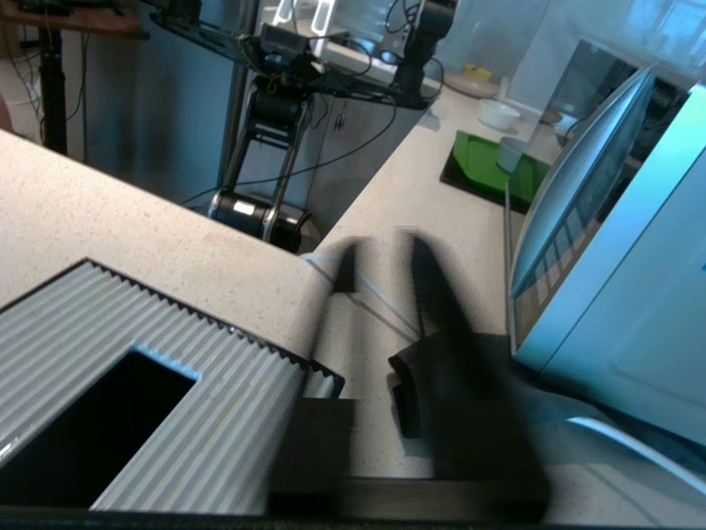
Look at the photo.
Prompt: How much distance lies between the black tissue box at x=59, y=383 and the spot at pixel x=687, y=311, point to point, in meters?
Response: The distance is about 0.414 m.

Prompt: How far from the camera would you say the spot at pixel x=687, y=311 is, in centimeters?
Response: Approximately 36.4 cm.

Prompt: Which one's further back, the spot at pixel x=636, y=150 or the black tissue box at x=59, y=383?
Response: That would be the spot at pixel x=636, y=150.

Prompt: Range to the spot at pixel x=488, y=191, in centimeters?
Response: Close to 81.5 cm.

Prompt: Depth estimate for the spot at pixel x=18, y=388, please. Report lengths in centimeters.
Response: The depth is 15.0 cm.

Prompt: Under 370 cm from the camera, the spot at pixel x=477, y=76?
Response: yes

